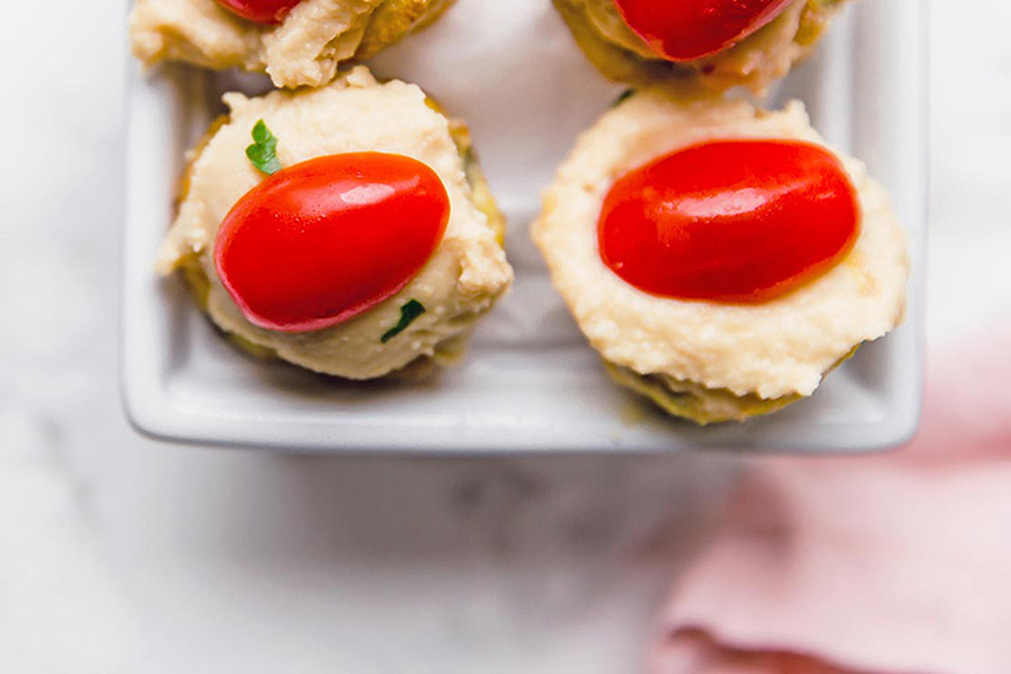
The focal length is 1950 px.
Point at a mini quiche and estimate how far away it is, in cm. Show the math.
Position in the image: (720, 252)
Opposite edges: (549, 189), (901, 318)
Size in the image = sqrt((901 - 549)^2 + (318 - 189)^2) = 375 px
True size ≈ 4.4 cm
Depth = focal length * true size / size in the image = 1950 * 4.4 / 375 = 22.9 cm
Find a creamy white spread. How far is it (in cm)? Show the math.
Position in the image: (713, 328)
Opposite edges: (550, 187), (881, 336)
Size in the image = sqrt((881 - 550)^2 + (336 - 187)^2) = 363 px
True size ≈ 4.2 cm
Depth = focal length * true size / size in the image = 1950 * 4.2 / 363 = 22.6 cm
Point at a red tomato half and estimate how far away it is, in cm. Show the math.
Position in the image: (731, 220)
Opposite edges: (599, 237), (857, 204)
Size in the image = sqrt((857 - 599)^2 + (237 - 204)^2) = 260 px
True size ≈ 3.0 cm
Depth = focal length * true size / size in the image = 1950 * 3.0 / 260 = 22.5 cm
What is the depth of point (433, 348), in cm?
23.9
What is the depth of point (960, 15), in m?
0.285
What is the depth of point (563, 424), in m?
0.237
